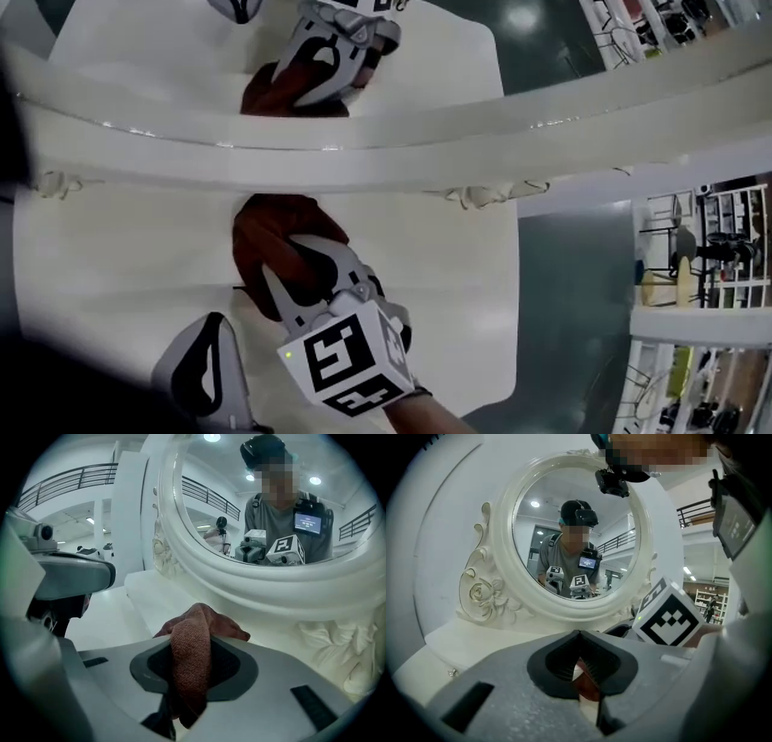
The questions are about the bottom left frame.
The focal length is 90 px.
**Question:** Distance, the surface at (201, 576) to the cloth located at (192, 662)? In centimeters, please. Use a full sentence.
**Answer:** The Euclidean distance from the surface at (201, 576) to the cloth located at (192, 662) measures 12.9 cm.

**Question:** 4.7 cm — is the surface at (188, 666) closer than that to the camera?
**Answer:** no

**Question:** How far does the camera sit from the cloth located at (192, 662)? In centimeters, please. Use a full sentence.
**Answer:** From where the picture was taken, the cloth located at (192, 662) is about 7.2 cm away.

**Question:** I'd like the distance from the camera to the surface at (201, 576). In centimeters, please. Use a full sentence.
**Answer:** Relative to the camera, the surface at (201, 576) sits at a depth of 16.1 cm.

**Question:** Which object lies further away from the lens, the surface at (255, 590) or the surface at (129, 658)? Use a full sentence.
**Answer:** Of the surface at (255, 590) and the surface at (129, 658), the more remote from the camera is the surface at (255, 590).

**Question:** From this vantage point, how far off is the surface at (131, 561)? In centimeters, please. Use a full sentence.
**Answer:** Looking through the camera, the surface at (131, 561) is about 80.2 cm away.

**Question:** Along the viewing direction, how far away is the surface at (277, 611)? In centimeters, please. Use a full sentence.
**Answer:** Relative to the camera, the surface at (277, 611) sits at a depth of 7.8 cm.

